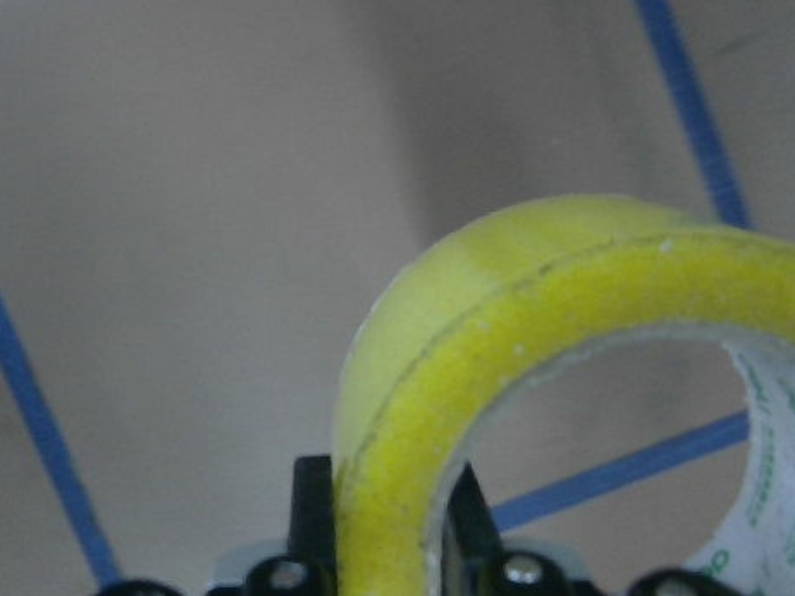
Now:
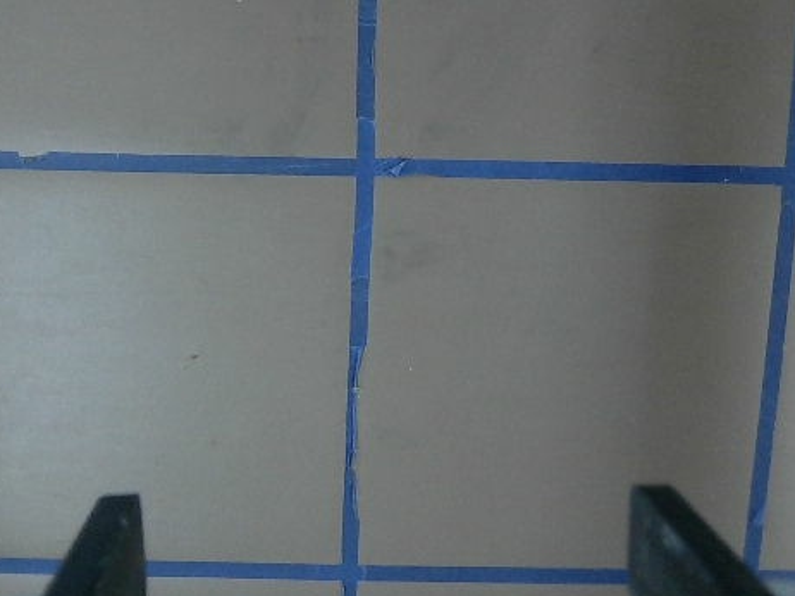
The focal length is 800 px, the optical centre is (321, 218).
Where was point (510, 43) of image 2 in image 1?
out of view
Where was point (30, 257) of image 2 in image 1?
out of view
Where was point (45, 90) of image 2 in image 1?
[278, 481]
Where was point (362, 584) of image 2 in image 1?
out of view
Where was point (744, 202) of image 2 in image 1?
out of view
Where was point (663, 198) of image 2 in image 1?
out of view
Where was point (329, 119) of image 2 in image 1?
[717, 351]
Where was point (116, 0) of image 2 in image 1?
[331, 311]
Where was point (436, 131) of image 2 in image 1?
out of view
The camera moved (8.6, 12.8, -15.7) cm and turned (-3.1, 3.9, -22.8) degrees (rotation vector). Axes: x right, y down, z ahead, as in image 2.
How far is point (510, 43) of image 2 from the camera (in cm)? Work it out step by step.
Match in image 1: out of view, so can't triangulate
Depth by eye ≈ 43.2 cm
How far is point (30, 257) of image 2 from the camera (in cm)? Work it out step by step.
Match in image 1: out of view, so can't triangulate
Depth by eye ≈ 44.6 cm
